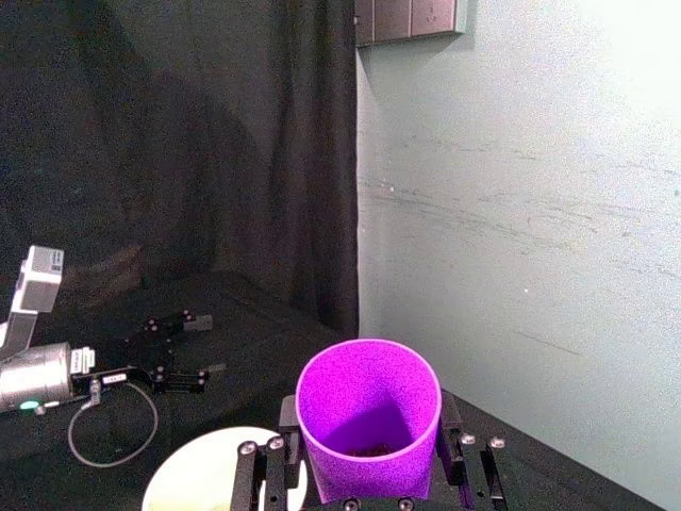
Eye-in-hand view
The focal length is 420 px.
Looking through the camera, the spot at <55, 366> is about 16.1 inches away.
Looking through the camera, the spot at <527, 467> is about 17.5 inches away.
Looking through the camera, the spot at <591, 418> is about 28.9 inches away.
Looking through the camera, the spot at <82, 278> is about 30.6 inches away.
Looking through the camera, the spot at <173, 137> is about 30.9 inches away.
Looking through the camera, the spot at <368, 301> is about 42.7 inches away.
